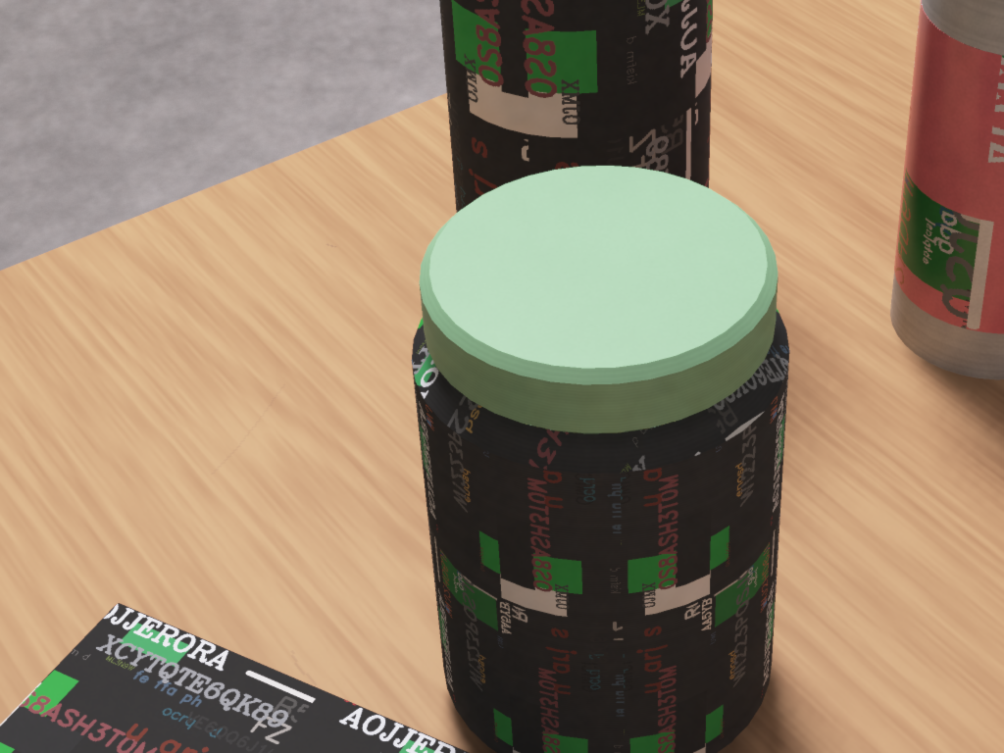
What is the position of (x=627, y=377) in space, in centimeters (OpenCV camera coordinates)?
(2.1, 0.0, 33.2)

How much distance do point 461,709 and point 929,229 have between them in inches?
6.70

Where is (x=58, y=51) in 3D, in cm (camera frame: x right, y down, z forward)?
(-52.2, -38.3, 229.9)

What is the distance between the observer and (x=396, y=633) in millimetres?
440

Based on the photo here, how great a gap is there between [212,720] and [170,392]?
12.2cm

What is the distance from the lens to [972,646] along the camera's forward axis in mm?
428

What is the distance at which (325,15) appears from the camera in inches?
91.84

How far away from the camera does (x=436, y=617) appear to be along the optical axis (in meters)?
0.443

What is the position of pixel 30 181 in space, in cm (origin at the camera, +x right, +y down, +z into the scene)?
(-50.4, -20.8, 209.0)

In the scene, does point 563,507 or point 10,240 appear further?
point 10,240

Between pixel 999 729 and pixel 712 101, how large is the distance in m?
0.253

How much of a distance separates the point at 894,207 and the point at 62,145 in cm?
170.6

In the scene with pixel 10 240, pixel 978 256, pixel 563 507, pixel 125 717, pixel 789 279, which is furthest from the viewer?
pixel 10 240

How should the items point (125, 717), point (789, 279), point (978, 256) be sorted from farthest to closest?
point (789, 279) → point (978, 256) → point (125, 717)

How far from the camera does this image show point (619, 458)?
0.342m

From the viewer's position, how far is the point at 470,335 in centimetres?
34.1

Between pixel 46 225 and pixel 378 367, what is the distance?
158.3 cm

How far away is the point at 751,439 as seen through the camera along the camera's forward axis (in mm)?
352

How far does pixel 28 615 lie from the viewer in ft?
1.476

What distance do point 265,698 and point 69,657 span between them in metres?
0.046

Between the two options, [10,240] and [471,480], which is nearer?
[471,480]

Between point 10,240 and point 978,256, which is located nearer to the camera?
point 978,256

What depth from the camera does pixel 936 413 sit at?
48.8 cm
